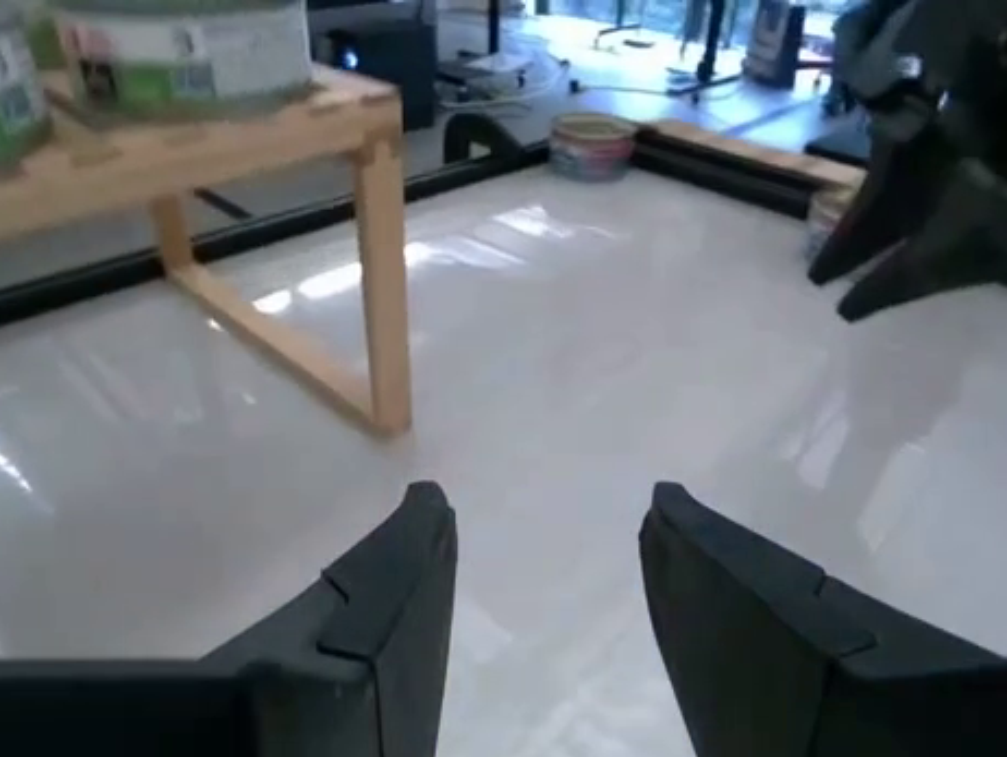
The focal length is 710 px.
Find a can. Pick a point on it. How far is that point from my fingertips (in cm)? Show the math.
Where the fingertips would meet: at (545, 523), depth ≈ 11.0 cm
Can: at (171, 57), depth ≈ 22.5 cm
Ahead = object depth − fingertip depth = 22.5 − 11.0 = 11.5 cm
Right of the fingertips ≈ -10.9 cm
Down from the fingertips ≈ -12.9 cm
Distance = √(ahead² + right² + down²) = √(11.5² + (-10.9)² + (-12.9)²) = 20.4 cm
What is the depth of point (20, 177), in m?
0.200
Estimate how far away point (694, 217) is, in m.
0.636
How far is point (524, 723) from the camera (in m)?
0.250
